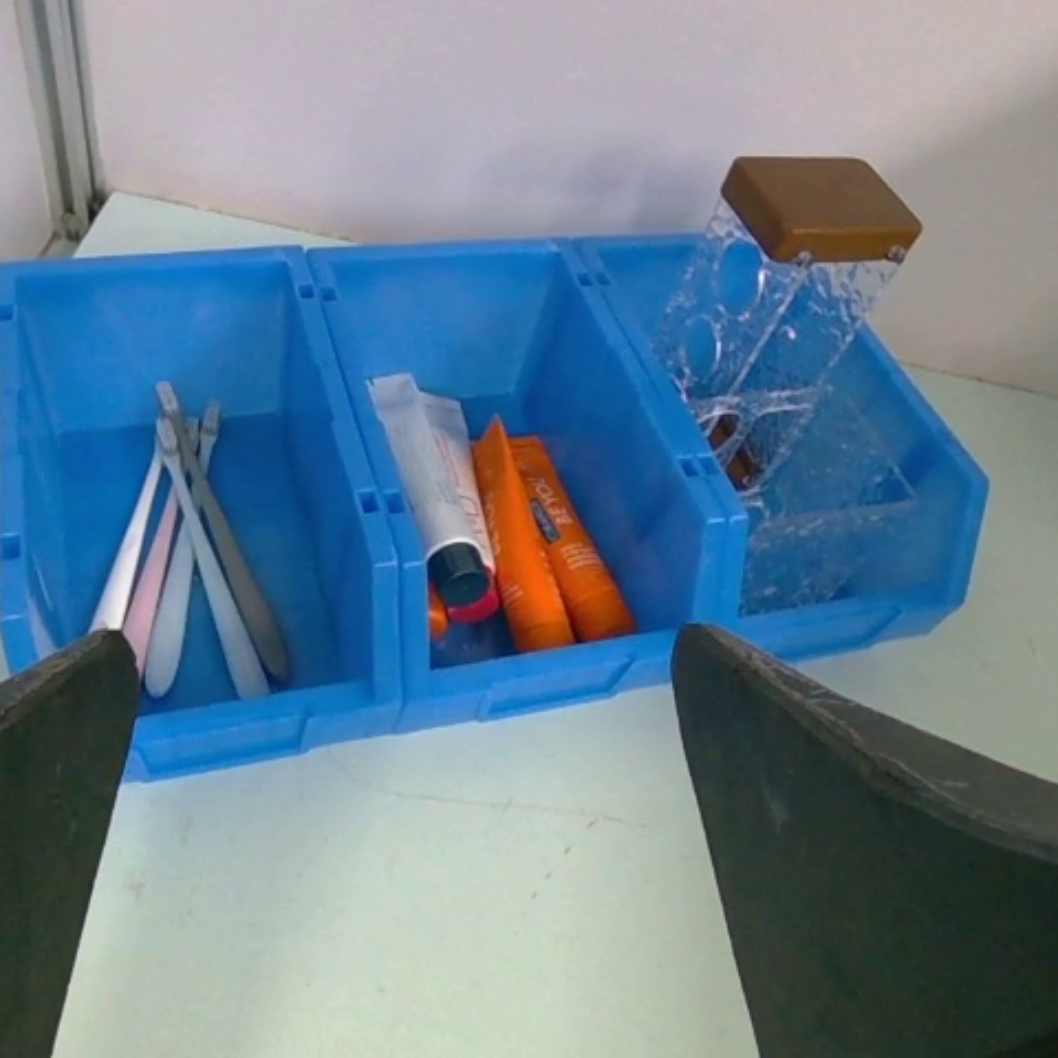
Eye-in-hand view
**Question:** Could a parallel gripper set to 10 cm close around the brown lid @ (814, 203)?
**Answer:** yes

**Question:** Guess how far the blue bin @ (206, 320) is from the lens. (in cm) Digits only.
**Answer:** 50.5

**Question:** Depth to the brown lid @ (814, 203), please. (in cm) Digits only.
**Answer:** 43.8

